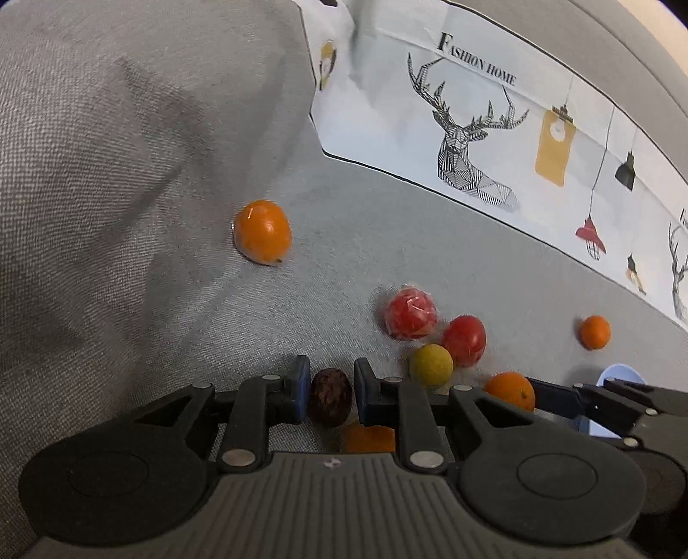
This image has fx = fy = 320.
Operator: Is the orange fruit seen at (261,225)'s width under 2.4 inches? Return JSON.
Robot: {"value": true}
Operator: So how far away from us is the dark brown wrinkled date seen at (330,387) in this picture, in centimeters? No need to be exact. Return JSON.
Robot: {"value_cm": 13}
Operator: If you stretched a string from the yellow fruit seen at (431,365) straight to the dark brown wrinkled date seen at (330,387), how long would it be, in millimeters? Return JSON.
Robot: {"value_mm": 69}
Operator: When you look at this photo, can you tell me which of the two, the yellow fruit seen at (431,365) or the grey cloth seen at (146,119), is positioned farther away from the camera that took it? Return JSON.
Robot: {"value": "yellow fruit"}
